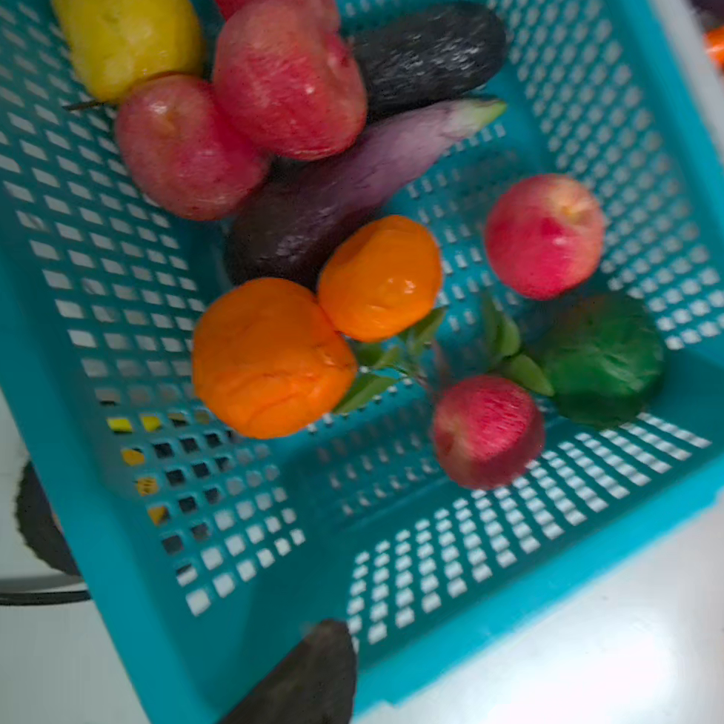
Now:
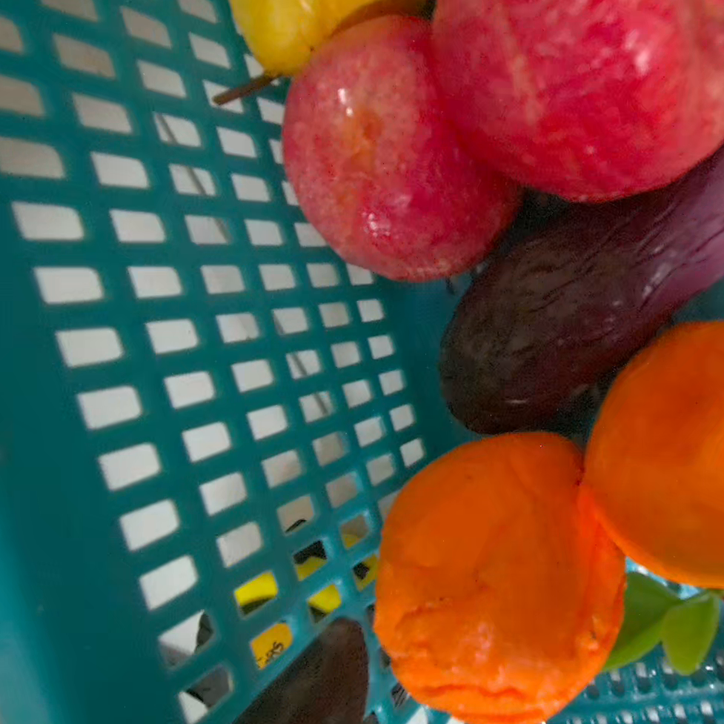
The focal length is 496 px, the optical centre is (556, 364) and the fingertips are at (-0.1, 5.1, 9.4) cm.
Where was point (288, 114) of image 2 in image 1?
[121, 114]
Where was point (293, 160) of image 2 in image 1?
[128, 133]
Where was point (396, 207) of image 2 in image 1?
[194, 157]
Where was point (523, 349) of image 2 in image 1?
[272, 234]
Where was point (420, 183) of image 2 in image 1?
[208, 145]
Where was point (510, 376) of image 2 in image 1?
[266, 249]
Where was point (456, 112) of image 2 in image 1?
[227, 110]
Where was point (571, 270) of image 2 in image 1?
[295, 194]
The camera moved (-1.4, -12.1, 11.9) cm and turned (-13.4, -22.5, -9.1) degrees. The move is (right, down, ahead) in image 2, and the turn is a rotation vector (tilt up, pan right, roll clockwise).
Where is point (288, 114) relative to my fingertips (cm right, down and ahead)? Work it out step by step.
In image 1: (121, 114)
Lens distortion: small, but non-square pixels can throw off triangulation
Estimated depth ≈ 11.3 cm
Right of the camera ≈ -6.1 cm
Down from the camera ≈ -5.3 cm
From the fingertips = (right, down, depth) − fingertips = (-6.1, -5.3, 11.3) − (-0.1, 5.1, 9.4) = (-6.0, -10.4, 1.9) cm
Would closing now pinch that exact spot? no
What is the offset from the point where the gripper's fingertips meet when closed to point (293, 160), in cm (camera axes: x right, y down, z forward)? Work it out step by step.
In image 1: (128, 133)
Lens distortion: small, but non-square pixels can throw off triangulation
Estimated depth ≈ 11.1 cm
Right of the camera ≈ -5.9 cm
Down from the camera ≈ -4.3 cm
From the fingertips = (right, down, depth) − fingertips = (-5.9, -4.3, 11.1) − (-0.1, 5.1, 9.4) = (-5.8, -9.4, 1.7) cm
Would closing now pinch that exact spot? no
